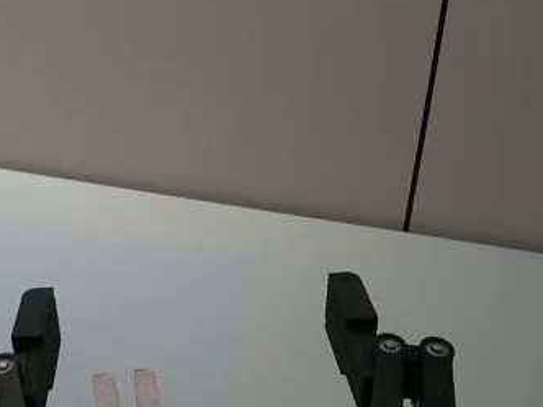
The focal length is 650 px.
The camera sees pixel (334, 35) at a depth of 53cm.
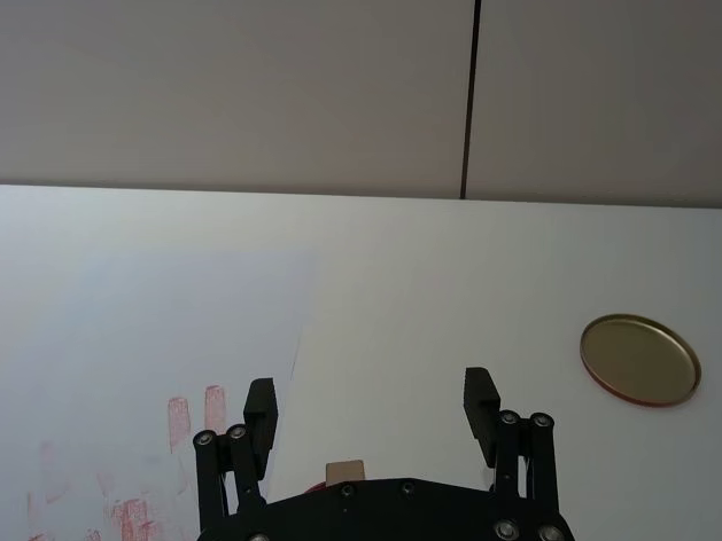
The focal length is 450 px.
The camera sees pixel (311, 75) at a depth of 39cm.
